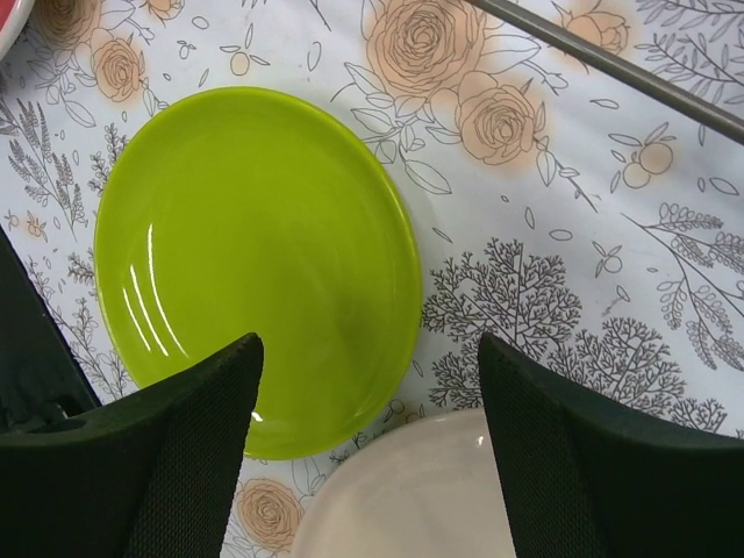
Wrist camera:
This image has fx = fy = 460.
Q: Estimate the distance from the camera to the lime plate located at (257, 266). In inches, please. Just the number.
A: 7.7
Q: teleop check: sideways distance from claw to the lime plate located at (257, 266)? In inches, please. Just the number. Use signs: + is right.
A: -1.9
